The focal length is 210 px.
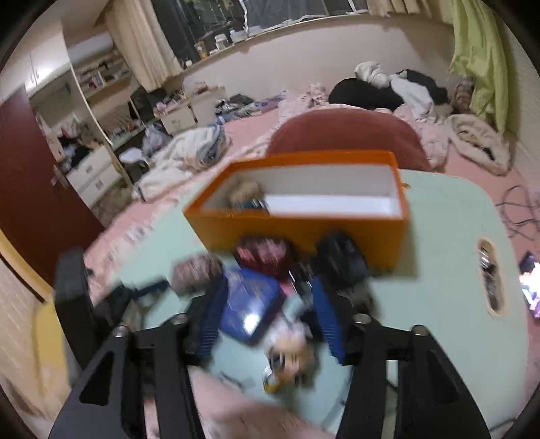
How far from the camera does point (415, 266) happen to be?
0.538ft

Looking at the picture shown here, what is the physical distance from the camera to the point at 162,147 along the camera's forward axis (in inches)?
57.00

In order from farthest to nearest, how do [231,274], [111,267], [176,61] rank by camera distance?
[176,61], [111,267], [231,274]

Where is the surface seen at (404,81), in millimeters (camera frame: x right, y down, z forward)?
(647, -698, 652)

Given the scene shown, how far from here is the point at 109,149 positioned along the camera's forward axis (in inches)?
53.57

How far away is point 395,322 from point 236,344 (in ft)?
0.45

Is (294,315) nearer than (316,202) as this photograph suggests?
Yes

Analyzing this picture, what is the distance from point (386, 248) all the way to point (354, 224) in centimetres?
3.8

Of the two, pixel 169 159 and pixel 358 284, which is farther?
pixel 169 159

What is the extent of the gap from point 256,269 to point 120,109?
249.0 cm

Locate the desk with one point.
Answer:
(449, 236)

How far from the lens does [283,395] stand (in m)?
0.12

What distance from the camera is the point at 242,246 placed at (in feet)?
0.66

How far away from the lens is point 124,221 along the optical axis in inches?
31.98

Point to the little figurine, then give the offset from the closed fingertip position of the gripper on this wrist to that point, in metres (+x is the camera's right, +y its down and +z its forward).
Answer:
[292,355], offset (0.013, 0.043, -0.017)

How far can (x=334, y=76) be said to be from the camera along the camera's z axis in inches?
39.76

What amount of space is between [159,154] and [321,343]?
46.65 inches

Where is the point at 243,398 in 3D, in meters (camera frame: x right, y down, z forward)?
(-0.020, 0.133, 0.121)

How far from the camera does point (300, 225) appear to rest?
173 mm
